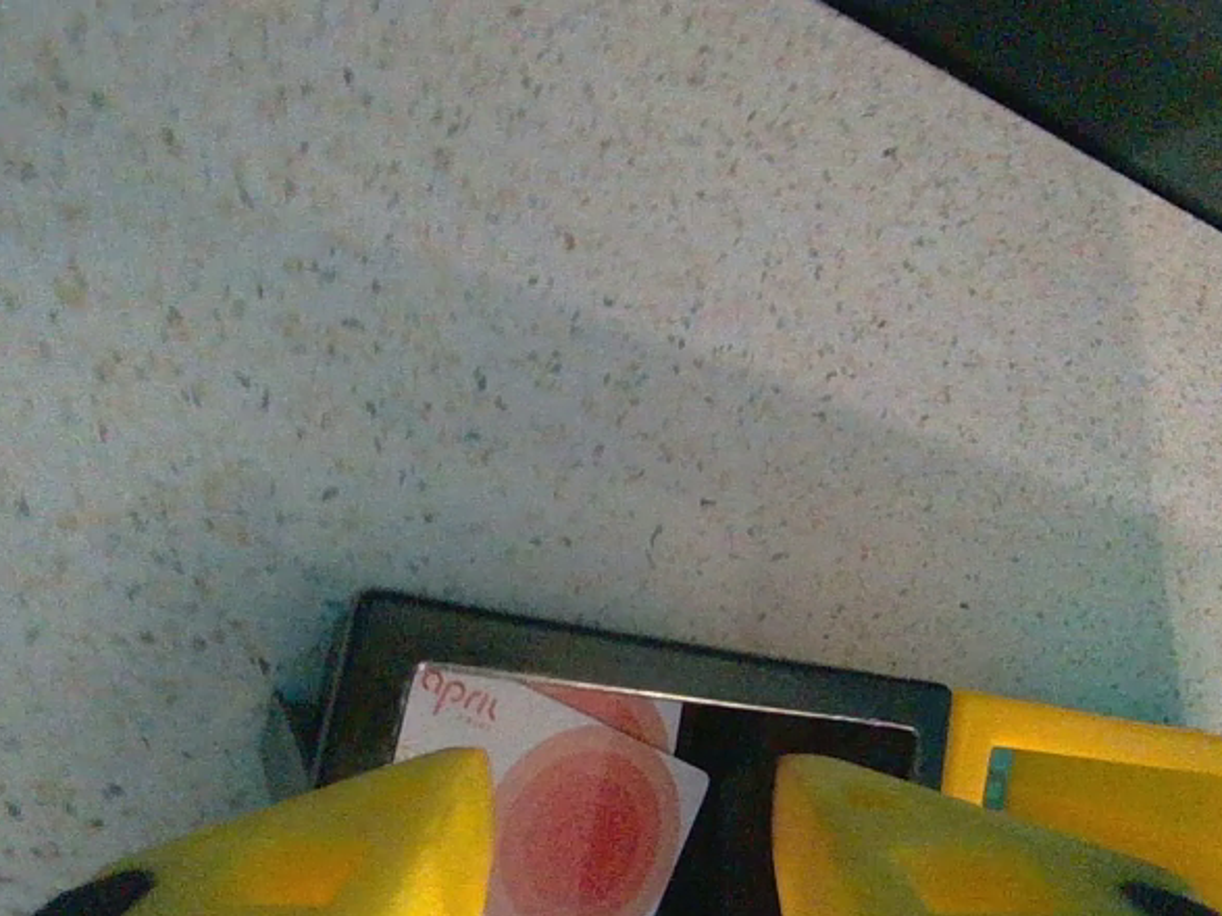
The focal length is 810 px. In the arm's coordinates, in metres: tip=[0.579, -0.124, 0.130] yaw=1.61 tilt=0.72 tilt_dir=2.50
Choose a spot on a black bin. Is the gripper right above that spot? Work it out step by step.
Black bin: at (642, 663)
Spot straight below the gripper: (421, 681)
Error right in the image ≈ 0.024 m
Error up in the image ≈ 0.009 m
Image right, in the arm's axes = (cos(yaw), sin(yaw)) = (cos(1.61), sin(1.61)) = (-0.039, 0.999)
Image up, in the arm's axes = (-sin(yaw), cos(yaw)) = (-0.999, -0.039)
Move = error right × image right + error up × image up = 0.024 × (-0.039, 0.999) + 0.009 × (-0.999, -0.039) = (-0.010, 0.024) m
New position = tip + move = (0.579, -0.124) + (-0.010, 0.024) = (0.569, -0.100) m
Distance to move = √((-0.010)² + 0.024²) = 0.026 m
Lined up (within 0.02 m)? 0.026 ≥ 0.02, so no
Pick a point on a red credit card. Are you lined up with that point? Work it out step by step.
Red credit card: at (581, 835)
Spot straight below the gripper: (421, 681)
Error right in the image ≈ 0.039 m
Error up in the image ≈ -0.040 m
Image right, in the arm's axes = (cos(yaw), sin(yaw)) = (cos(1.61), sin(1.61)) = (-0.039, 0.999)
Image up, in the arm's axes = (-sin(yaw), cos(yaw)) = (-0.999, -0.039)
Move = error right × image right + error up × image up = 0.039 × (-0.039, 0.999) + (-0.040) × (-0.999, -0.039) = (0.038, 0.041) m
New position = tip + move = (0.579, -0.124) + (0.038, 0.041) = (0.617, -0.083) m
Distance to move = √(0.038² + 0.041²) = 0.056 m
Lined up (within 0.02 m)? 0.056 ≥ 0.02, so no
